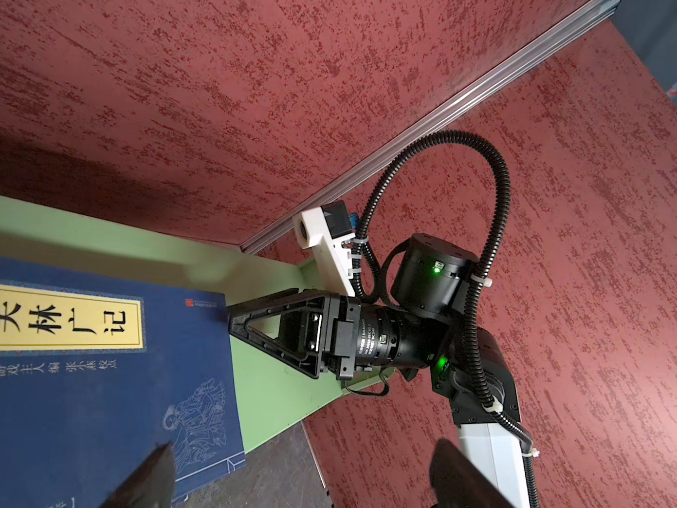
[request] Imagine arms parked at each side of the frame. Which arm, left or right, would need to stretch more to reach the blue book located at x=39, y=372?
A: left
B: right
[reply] B
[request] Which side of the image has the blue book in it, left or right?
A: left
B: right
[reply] A
